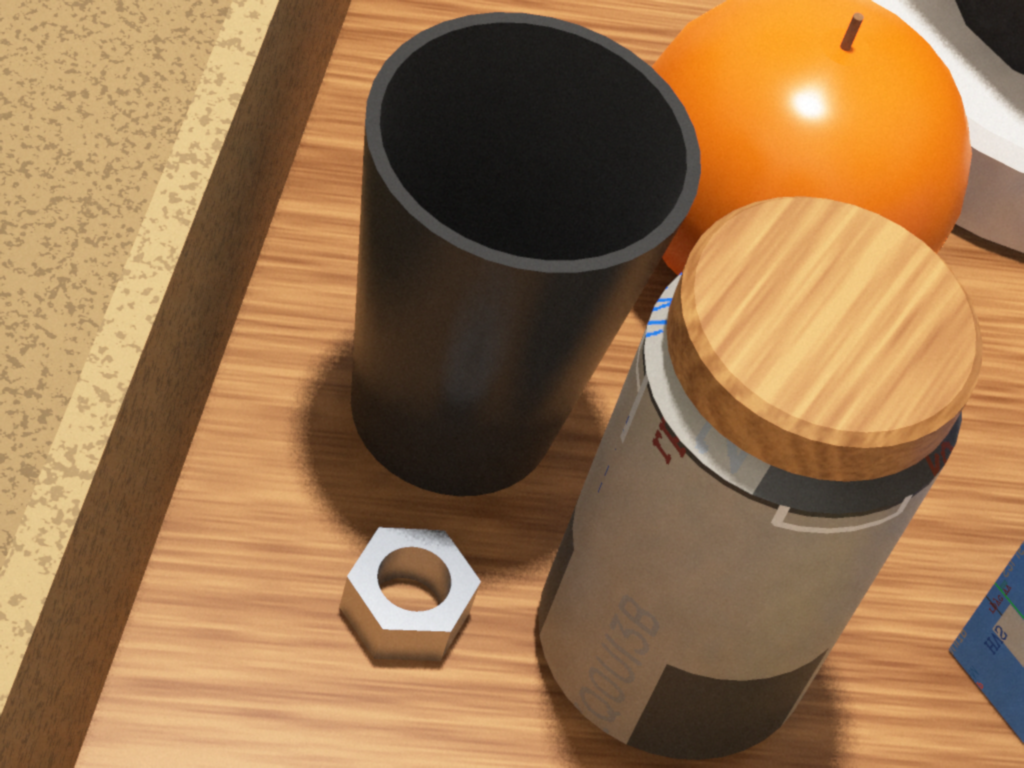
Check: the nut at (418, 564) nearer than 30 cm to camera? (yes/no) no
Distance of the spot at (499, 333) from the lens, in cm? 48.4 cm
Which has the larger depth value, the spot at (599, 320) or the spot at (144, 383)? the spot at (599, 320)
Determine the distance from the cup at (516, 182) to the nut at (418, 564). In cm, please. 8.9 cm
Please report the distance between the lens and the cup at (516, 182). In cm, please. 53.5 cm
